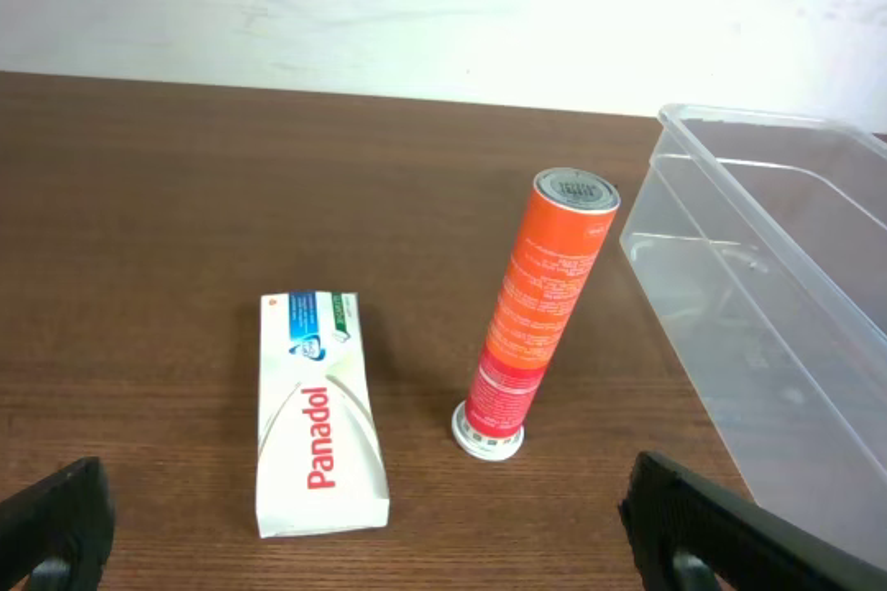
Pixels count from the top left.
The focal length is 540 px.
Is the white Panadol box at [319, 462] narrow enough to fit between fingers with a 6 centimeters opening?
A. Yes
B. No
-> A.
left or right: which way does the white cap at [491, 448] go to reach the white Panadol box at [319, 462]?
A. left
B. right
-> A.
